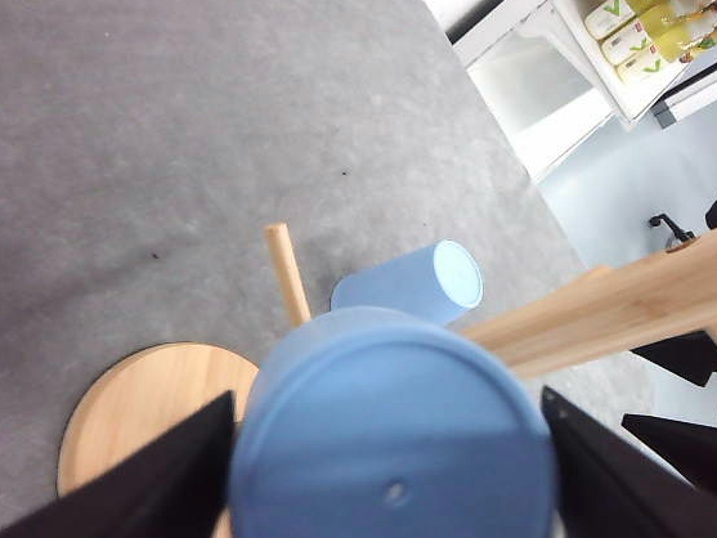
Prompt: Is point (x=249, y=138) more than 25 centimeters from where the picture was taken?
Response: yes

Prompt: Compute the depth of point (x=10, y=62) in camera coordinates. Use cm. Reply in plain English.
Response: The distance between the lens and point (x=10, y=62) is 40.5 centimeters.

Prompt: Measure how far point (x=688, y=512) and point (x=249, y=138) are from each other. Use cm. Reply in plain English.
Response: The real-world distance between point (x=688, y=512) and point (x=249, y=138) is approximately 48.7 centimeters.

Prompt: distance from camera to point (x=501, y=256) in cm? Reply in plain English.
Response: The camera is separated from point (x=501, y=256) by 71.4 centimeters.

Prompt: Order point (x=707, y=291) and point (x=98, y=185) by distance to the camera: which is closest? Reply in plain English.
Response: Looking at point (x=707, y=291) and point (x=98, y=185), what sits nearer the lens is point (x=707, y=291).

